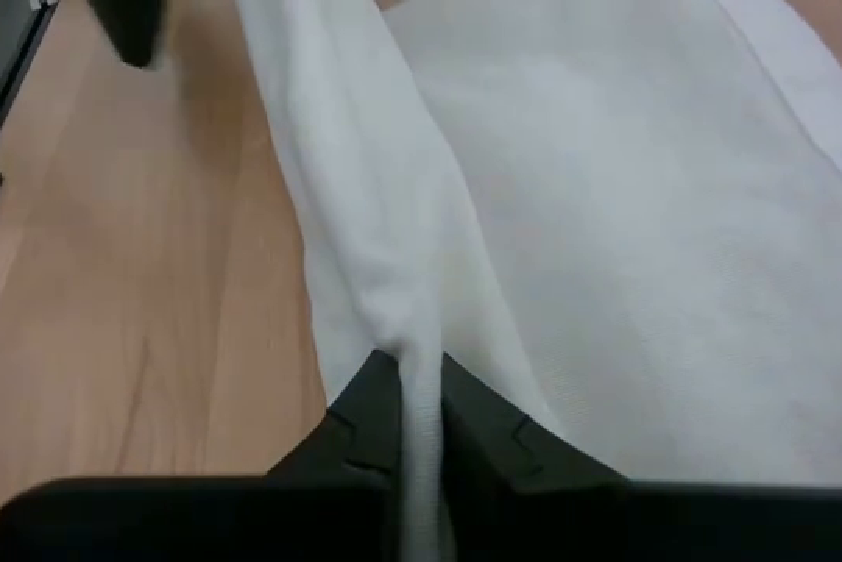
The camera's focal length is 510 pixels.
The straight-line distance between the gripper tips and the towel at [393, 347] is 1 centimetre.
